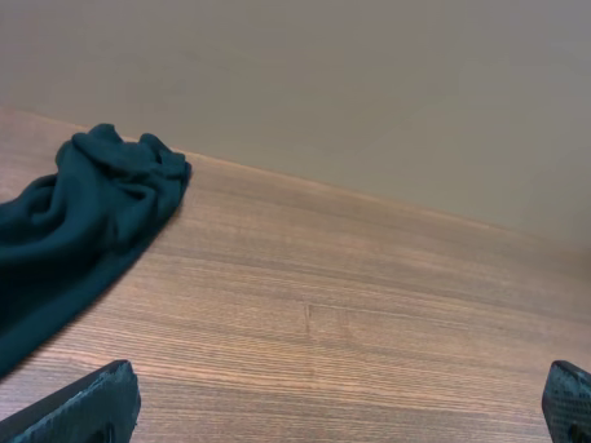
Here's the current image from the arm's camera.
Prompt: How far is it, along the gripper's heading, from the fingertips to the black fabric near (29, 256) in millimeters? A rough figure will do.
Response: Around 172 mm

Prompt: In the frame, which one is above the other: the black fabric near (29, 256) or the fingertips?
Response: The black fabric near (29, 256)

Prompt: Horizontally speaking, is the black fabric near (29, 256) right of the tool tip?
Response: No

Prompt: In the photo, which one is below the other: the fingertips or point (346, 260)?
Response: The fingertips

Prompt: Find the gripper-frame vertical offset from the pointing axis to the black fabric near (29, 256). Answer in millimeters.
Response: Down by 64 mm

